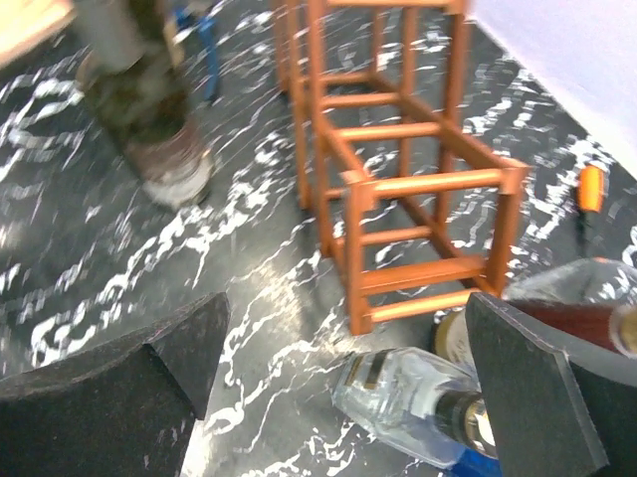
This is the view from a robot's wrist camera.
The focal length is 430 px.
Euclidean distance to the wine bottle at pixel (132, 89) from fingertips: 0.234m
